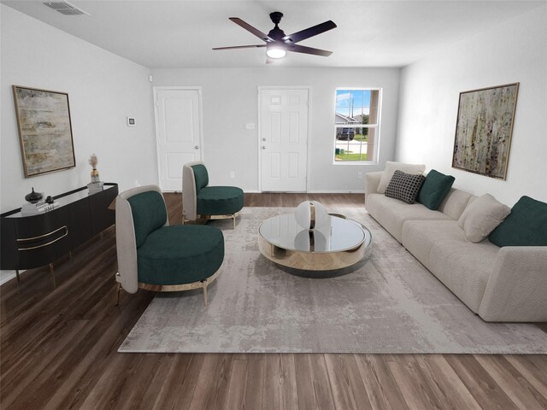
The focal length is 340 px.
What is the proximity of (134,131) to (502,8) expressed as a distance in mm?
5502

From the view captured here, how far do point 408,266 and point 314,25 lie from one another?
2.81 meters

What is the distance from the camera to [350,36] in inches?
165

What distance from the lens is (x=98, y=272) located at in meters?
3.38

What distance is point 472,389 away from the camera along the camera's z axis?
1.91 m

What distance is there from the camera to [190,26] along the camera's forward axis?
3.79 m

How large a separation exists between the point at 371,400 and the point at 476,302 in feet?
4.16

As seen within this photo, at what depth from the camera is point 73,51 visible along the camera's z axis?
4.24 meters

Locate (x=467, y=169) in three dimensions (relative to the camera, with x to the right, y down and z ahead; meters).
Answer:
(2.45, -0.45, 4.29)

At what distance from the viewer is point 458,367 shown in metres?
2.08

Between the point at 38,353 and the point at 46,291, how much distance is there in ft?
3.13

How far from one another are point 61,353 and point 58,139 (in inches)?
105

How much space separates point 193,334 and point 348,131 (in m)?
5.60

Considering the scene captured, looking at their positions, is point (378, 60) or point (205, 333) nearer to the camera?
point (205, 333)

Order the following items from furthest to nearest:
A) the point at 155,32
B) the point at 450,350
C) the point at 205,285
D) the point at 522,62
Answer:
1. the point at 155,32
2. the point at 522,62
3. the point at 205,285
4. the point at 450,350

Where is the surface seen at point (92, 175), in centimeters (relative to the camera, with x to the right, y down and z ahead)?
(-227, -37, 426)

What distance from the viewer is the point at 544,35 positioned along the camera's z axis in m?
3.06

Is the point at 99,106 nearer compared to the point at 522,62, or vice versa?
the point at 522,62

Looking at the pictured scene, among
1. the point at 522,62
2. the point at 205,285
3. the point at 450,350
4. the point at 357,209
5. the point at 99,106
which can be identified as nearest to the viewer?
the point at 450,350

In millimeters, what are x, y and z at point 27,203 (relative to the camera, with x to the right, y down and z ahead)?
(-2276, -12, 3141)

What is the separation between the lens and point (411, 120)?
609 centimetres

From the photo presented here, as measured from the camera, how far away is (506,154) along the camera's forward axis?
354 cm

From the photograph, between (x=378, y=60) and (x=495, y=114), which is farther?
(x=378, y=60)
